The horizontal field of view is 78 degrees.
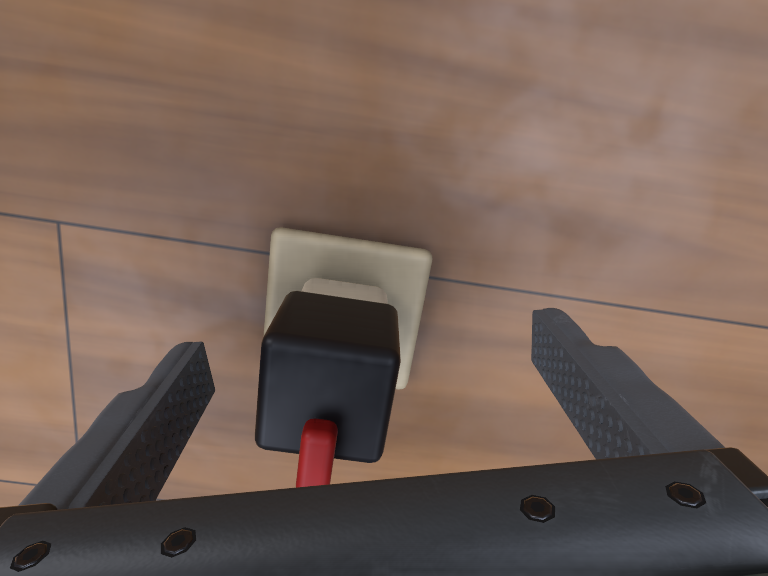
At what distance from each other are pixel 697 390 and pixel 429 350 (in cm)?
12.7

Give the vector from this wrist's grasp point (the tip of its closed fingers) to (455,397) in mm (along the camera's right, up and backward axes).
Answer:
(38, -30, -57)

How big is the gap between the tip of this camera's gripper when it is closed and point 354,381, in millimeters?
30

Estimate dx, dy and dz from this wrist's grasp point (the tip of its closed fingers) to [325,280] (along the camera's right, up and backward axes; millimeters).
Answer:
(-18, 25, -23)

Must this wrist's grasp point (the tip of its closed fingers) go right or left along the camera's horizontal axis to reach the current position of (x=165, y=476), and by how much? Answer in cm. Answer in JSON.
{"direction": "left", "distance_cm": 5.3}

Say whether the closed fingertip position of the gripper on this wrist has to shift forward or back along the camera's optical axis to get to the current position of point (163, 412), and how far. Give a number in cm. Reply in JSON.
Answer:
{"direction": "back", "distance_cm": 3.6}

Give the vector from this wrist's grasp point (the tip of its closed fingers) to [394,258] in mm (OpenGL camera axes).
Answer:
(9, 33, -26)

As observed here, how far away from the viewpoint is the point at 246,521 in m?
0.07

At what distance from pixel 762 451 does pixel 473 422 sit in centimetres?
14.3

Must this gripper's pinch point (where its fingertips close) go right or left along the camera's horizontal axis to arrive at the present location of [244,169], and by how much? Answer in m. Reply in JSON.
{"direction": "left", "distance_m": 0.050}

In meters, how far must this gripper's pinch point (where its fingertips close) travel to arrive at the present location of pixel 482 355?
0.07

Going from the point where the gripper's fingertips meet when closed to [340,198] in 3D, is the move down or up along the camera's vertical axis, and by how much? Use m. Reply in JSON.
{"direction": "up", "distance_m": 0.057}

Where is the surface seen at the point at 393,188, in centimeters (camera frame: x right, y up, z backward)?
(0.4, 3.9, -18.7)

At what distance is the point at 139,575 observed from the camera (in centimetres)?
6.1

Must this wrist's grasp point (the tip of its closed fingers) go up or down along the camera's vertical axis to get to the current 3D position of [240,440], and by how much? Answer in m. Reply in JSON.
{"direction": "down", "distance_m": 0.052}

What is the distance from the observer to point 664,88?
0.570ft

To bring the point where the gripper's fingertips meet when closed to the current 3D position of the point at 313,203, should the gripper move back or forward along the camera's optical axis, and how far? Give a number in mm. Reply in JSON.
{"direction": "forward", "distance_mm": 26}

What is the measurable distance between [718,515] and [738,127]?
0.568ft

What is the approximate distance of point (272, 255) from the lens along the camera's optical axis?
0.619ft

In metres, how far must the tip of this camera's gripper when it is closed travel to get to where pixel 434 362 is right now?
0.06
